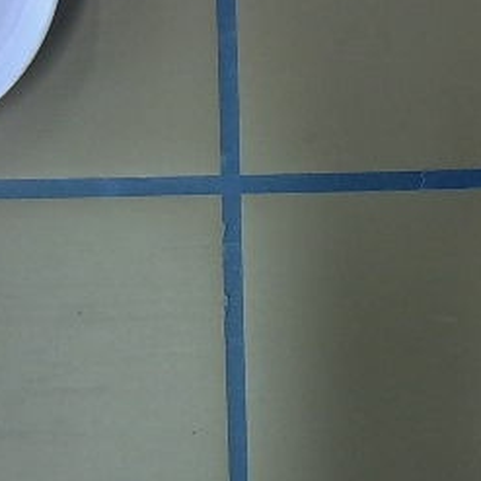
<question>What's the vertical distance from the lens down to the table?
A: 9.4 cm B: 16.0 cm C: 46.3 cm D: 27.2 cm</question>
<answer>C: 46.3 cm</answer>
